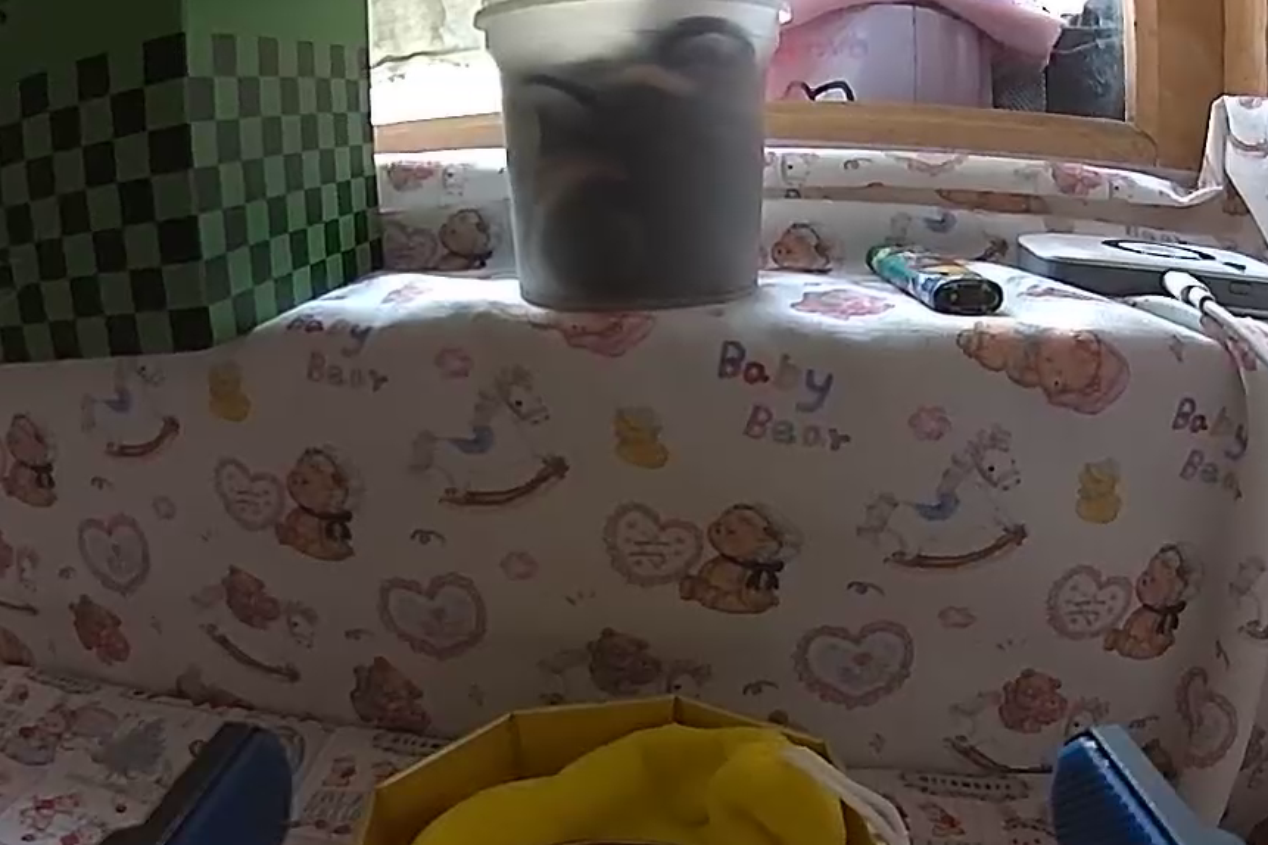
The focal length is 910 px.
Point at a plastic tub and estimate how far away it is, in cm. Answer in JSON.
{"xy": [626, 56], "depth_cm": 23.3}
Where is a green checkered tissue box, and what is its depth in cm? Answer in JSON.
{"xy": [111, 143], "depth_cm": 21.2}
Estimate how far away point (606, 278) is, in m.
0.257
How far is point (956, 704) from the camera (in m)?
0.272
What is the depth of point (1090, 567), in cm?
24.5
